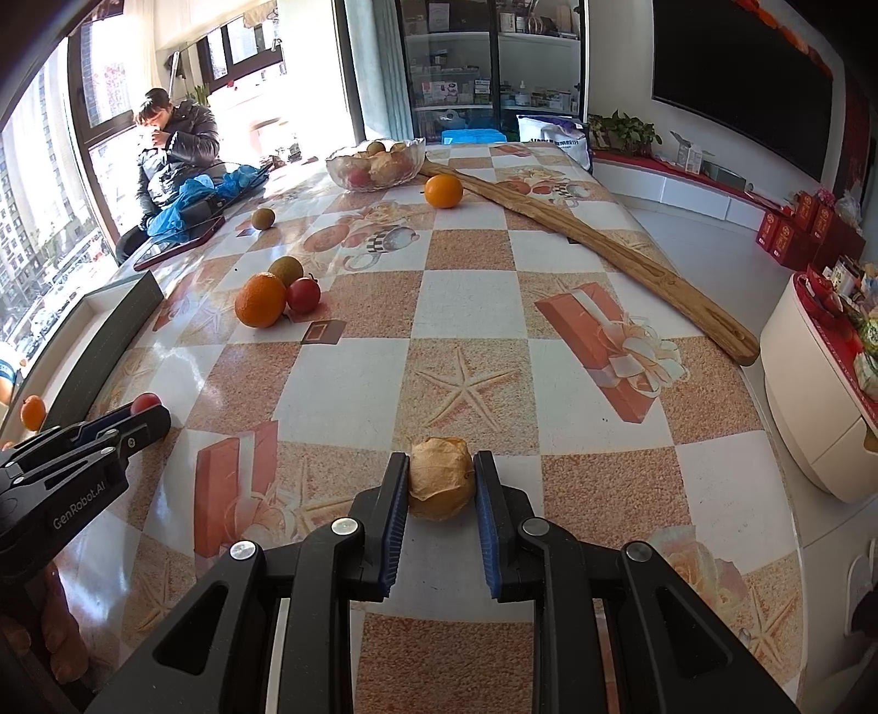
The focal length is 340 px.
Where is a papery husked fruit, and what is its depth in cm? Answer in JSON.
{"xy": [440, 484], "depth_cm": 9.7}
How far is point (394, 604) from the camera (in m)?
0.10
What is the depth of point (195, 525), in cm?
11.4
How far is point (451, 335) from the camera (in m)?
0.18
